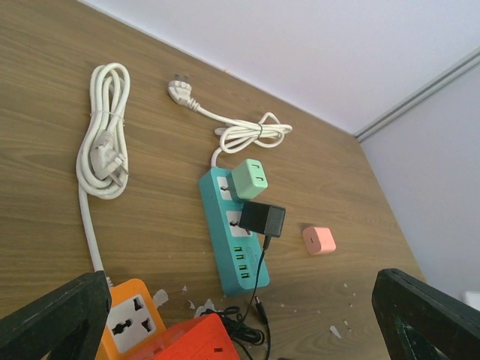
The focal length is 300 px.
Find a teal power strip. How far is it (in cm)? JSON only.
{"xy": [237, 249], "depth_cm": 34.5}
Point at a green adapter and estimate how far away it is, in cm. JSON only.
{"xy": [247, 179], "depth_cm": 35.7}
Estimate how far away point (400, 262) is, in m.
0.666
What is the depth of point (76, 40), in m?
0.389
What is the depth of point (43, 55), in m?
0.346
